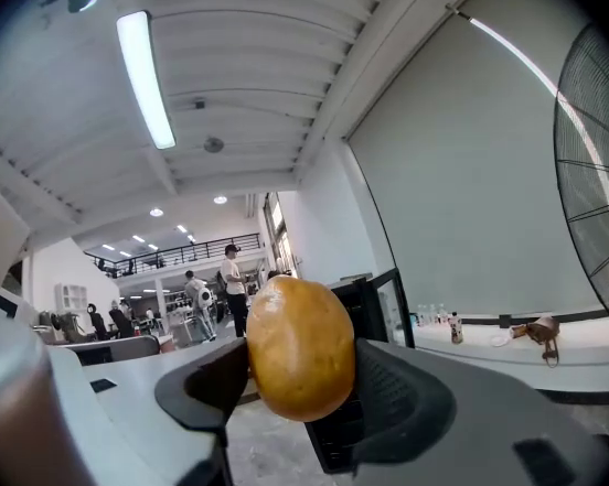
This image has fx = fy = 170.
proximity winner pixel (418, 258) vs pixel (405, 354) ... pixel (405, 354)
the food depth from viewpoint ... 6.8 centimeters
